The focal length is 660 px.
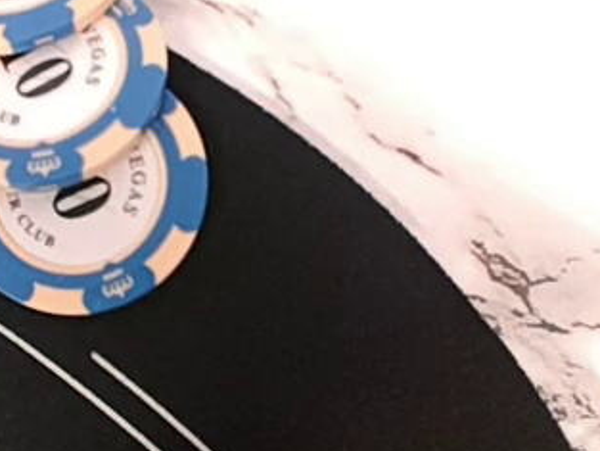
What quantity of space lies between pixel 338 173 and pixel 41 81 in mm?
48

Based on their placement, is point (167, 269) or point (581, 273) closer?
point (167, 269)

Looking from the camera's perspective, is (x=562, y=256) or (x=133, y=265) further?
(x=562, y=256)

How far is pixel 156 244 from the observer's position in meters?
0.10

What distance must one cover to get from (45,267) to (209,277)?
2.5cm

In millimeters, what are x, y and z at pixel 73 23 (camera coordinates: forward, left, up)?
(91, 33, 30)

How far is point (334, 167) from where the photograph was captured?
106 millimetres

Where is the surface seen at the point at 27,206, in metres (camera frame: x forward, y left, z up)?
(0.092, 0.040, 0.003)

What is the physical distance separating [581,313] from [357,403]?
0.152ft

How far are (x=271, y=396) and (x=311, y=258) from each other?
0.02 metres

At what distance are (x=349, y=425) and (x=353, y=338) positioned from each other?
1.4 cm

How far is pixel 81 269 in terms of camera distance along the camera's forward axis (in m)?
0.09

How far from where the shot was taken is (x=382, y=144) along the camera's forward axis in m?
0.11

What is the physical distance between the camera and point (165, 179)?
9.6 centimetres

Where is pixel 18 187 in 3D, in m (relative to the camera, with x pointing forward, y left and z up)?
(0.086, 0.039, 0.006)

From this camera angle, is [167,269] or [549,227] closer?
[167,269]

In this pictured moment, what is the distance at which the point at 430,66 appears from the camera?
0.12 m

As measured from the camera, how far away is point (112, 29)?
96mm

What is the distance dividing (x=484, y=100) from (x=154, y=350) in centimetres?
7.2

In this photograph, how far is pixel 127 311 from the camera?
0.316ft

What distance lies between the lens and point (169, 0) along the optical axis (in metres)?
0.11
